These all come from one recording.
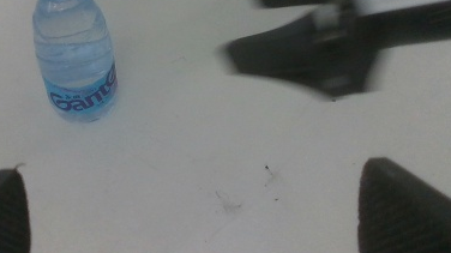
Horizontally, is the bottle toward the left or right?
left

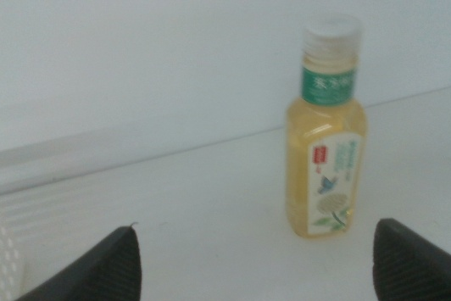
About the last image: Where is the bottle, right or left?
right

